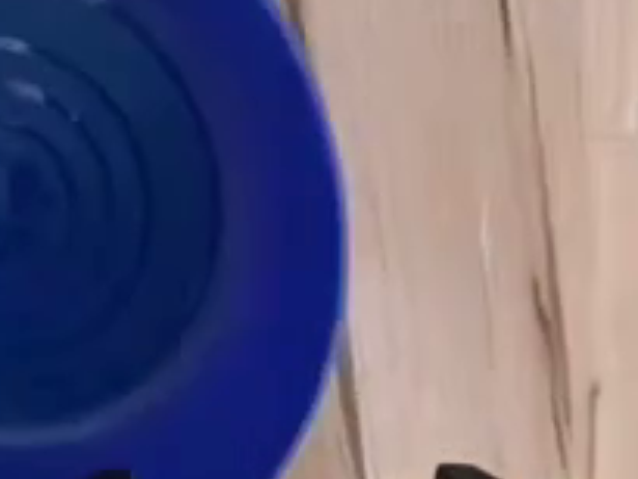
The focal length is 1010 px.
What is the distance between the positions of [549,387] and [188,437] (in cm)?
6.7

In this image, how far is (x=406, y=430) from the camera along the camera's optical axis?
189 millimetres

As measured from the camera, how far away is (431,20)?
17.5cm

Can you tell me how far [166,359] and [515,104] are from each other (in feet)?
0.25

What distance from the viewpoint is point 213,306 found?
180 mm

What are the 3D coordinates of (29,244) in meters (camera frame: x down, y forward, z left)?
(0.001, 0.178, 0.052)

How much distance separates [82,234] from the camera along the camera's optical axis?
17.8 centimetres

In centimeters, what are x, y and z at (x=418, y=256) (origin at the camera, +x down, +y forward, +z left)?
(0.3, 18.3, -1.7)

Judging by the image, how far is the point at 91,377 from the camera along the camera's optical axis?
0.18 m

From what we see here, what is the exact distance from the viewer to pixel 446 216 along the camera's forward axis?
0.18m

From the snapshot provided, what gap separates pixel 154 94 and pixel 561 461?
0.10 m

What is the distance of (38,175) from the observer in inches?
6.90

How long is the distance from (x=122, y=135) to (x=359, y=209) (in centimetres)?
4.3

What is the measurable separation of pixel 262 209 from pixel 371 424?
0.05 metres

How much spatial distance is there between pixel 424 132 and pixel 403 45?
1.5cm

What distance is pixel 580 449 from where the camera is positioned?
19.1cm

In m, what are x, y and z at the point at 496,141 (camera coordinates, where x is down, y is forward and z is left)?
(-0.016, 0.180, -0.030)

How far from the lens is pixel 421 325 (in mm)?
185
